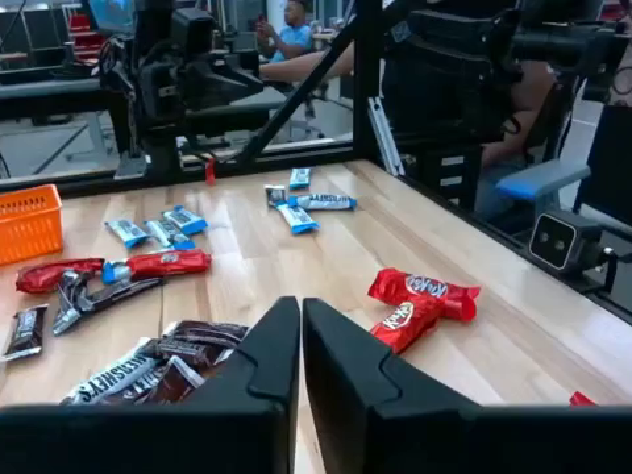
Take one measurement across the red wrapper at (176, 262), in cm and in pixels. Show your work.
Real span ~ 8.4 cm
Edges: (130, 268), (211, 258)
Apparent span = sqrt((211 - 130)**2 + (268 - 258)**2) = 82 px
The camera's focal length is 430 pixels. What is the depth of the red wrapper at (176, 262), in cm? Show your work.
Distance from the camera = focal length * real span / apparent span = 430 * 8.4 / 82 = 44.0 cm
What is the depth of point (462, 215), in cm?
52.8
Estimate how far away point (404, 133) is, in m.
0.813
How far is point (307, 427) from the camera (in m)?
0.269
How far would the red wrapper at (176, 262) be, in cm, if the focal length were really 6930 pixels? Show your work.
Distance from the camera = focal length * real span / apparent span = 6930 * 8.4 / 82 = 709.9 cm
